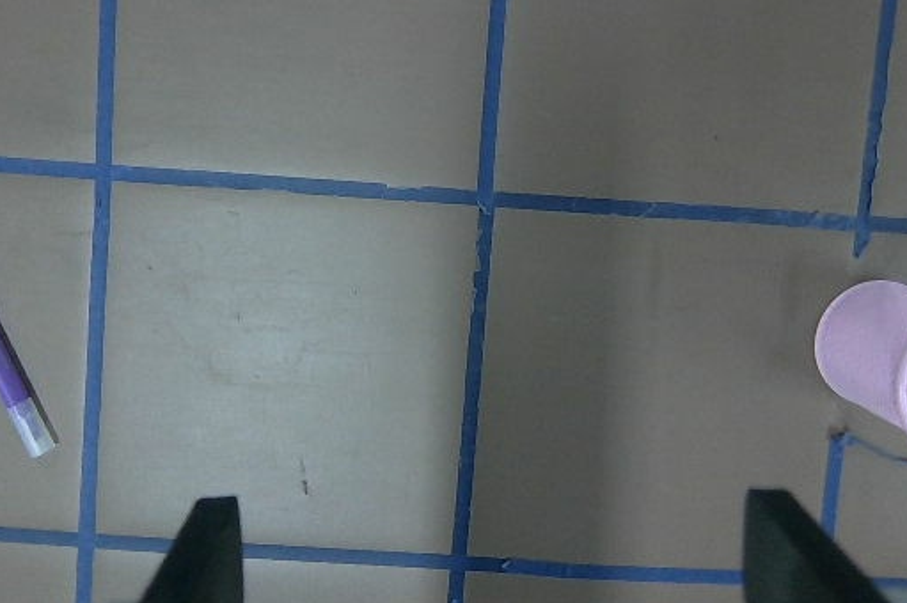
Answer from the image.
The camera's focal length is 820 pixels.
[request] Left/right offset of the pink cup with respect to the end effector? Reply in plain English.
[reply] 0.238 m to the right to line up with the pink cup.
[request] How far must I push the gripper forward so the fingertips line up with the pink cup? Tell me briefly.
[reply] The pink cup: 0.272 m.
